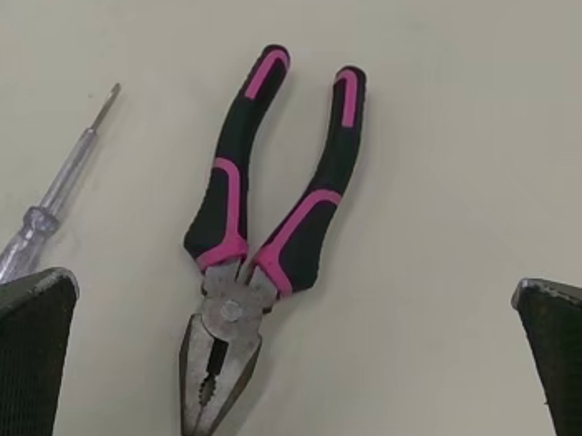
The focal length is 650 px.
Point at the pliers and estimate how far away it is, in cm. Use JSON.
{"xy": [223, 342], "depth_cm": 21.7}
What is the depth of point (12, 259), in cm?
23.3
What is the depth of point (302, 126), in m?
0.259
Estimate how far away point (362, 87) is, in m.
0.253
